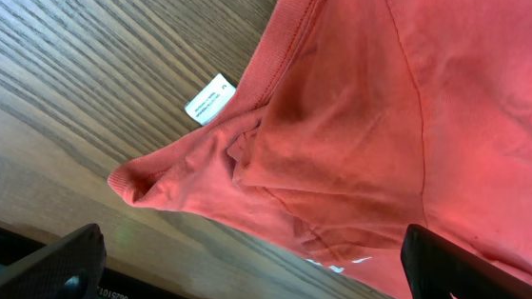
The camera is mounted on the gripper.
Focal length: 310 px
**Need the left-right offset of the red T-shirt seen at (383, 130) wrt the fingertips. Use cm. Roughly is fine. Use a full sentence.**
To be in line with the red T-shirt, the fingertips should slide 8 centimetres right.

**Tool tip moves 6 centimetres along its heading. Still short of the red T-shirt afterwards? Write 1 for yes and 0 for no.**
1

